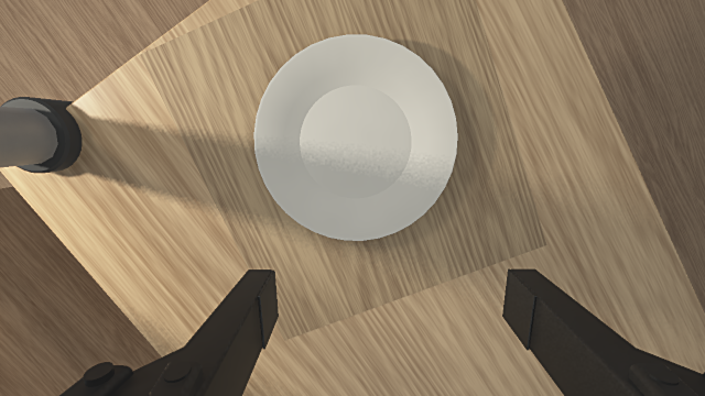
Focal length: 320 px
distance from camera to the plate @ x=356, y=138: 39.2 cm
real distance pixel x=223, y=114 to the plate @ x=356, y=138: 16.6 cm
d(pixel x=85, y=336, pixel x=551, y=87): 74.7 cm
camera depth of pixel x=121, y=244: 42.6 cm
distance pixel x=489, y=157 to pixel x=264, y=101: 28.2 cm
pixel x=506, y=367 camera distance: 46.4 cm
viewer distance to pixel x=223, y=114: 39.0 cm
